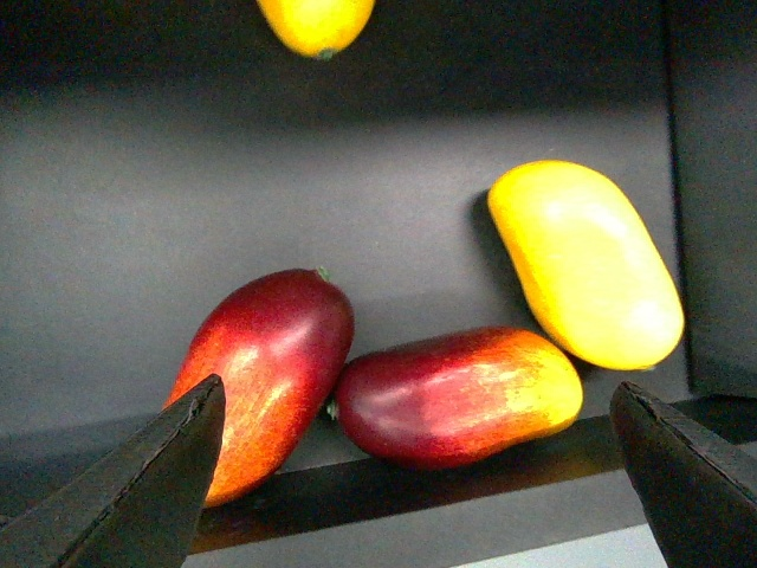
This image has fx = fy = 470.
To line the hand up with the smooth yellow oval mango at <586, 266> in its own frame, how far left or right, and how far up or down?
right: 8.9 cm, then down: 3.1 cm
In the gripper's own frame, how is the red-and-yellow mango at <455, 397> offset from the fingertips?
right: 2.5 cm, then down: 7.4 cm, then forward: 7.9 cm
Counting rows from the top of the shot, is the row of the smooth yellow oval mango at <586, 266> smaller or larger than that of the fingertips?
smaller
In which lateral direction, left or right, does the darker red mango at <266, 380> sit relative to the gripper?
left
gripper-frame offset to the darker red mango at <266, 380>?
left: 5.4 cm, then down: 5.7 cm, then forward: 7.0 cm
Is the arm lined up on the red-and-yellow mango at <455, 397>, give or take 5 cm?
no
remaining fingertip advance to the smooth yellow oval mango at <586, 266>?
12.1 cm
